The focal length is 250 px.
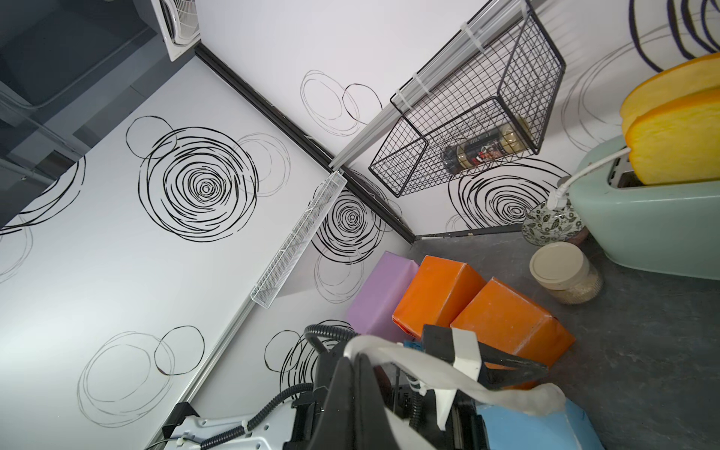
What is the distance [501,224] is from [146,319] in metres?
0.992

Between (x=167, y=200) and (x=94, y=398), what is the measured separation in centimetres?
48.0

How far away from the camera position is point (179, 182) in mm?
729

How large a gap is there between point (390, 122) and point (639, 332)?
53.2cm

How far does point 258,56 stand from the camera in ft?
2.258

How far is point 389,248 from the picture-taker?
3.297 feet

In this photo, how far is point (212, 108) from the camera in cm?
78.6

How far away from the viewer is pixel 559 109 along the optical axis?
42.3 cm

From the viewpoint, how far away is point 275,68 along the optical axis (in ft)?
2.279

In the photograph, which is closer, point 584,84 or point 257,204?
point 584,84

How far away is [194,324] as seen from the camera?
70.9 cm

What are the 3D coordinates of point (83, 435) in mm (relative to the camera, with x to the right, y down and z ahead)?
(-637, 467, 594)

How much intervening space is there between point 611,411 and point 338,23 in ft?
2.384

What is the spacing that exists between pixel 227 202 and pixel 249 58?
1.289 ft

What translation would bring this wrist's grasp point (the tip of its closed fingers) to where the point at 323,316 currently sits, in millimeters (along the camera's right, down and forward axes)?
(-102, 247, 772)

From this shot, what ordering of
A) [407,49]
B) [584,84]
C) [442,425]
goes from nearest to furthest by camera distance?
1. [442,425]
2. [584,84]
3. [407,49]

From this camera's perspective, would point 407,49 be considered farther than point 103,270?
No

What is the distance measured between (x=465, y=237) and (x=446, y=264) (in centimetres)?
21.6

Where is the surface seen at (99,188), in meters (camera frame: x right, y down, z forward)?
(-0.659, -0.087, 0.655)

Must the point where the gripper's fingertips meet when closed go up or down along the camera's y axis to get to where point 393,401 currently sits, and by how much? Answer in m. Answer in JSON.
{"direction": "down", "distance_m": 0.132}

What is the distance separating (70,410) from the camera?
1.933 feet

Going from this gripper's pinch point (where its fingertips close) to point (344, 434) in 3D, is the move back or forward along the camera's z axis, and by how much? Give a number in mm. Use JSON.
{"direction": "back", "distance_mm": 34}

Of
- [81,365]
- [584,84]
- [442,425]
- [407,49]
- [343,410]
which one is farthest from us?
[81,365]

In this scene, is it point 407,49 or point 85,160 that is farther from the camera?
point 85,160

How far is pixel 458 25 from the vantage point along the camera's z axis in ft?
1.286

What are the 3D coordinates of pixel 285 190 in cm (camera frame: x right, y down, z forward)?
(-22.6, -10.7, 85.6)

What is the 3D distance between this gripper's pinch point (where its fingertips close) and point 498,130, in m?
0.313
